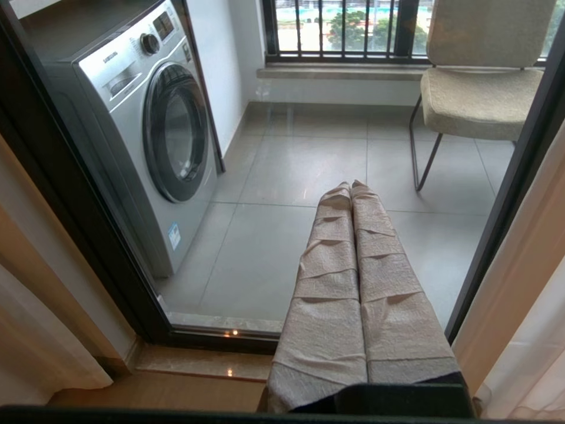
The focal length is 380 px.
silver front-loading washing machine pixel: (x=140, y=135)
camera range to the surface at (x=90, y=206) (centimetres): 88
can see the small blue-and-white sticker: yes
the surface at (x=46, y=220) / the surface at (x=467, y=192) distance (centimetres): 159
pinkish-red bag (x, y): not found
